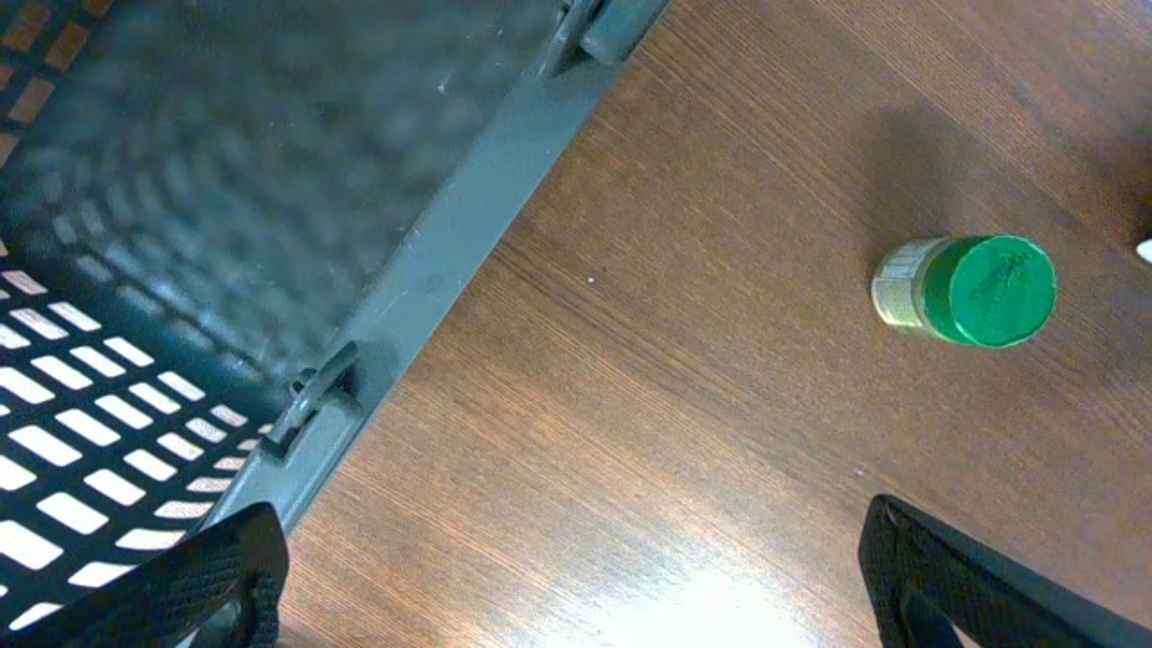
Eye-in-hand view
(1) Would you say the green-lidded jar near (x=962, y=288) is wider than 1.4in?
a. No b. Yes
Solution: b
